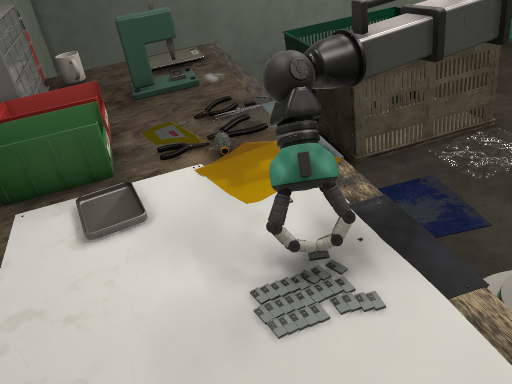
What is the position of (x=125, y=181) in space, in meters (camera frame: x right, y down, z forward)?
(-0.270, -0.022, 0.997)

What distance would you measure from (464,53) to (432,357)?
217.4 cm

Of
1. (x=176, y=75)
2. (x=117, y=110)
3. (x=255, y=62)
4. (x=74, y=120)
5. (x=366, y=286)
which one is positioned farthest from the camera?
(x=255, y=62)

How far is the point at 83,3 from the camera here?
2.95m

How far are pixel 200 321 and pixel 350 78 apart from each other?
0.39 meters

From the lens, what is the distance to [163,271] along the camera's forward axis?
0.72 m

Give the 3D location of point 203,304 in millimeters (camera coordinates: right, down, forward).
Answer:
(-70, 151, 646)

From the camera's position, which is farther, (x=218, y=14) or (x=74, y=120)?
(x=218, y=14)

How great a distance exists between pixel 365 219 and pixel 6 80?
0.94 metres

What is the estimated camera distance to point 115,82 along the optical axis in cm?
165.6

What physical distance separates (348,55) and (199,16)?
2.73 meters

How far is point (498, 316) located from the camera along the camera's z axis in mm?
562

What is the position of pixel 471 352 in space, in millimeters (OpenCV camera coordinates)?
(233, 173, 521)

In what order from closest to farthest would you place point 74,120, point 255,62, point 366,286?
1. point 366,286
2. point 74,120
3. point 255,62

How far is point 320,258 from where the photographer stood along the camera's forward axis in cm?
69.0

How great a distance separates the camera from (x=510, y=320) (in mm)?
555

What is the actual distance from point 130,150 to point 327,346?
2.432 feet

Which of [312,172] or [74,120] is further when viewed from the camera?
[74,120]

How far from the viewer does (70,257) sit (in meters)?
0.79

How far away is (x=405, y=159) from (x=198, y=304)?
6.516 feet

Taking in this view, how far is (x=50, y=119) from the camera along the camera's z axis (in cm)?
106.8

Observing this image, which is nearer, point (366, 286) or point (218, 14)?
point (366, 286)

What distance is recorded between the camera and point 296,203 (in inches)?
32.55
